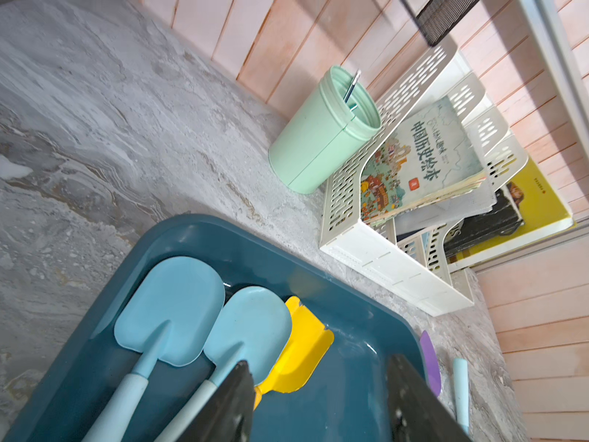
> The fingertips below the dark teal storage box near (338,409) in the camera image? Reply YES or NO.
NO.
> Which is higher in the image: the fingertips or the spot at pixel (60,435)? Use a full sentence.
The fingertips are higher in the image.
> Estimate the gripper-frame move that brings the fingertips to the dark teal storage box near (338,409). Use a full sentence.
It's 20 millimeters to the right, 223 millimeters down and 107 millimeters forward.
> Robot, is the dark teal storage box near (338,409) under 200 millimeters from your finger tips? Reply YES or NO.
NO.
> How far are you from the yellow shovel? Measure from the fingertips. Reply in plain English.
Straight-line range from the fingertips to the yellow shovel: 206 millimeters.
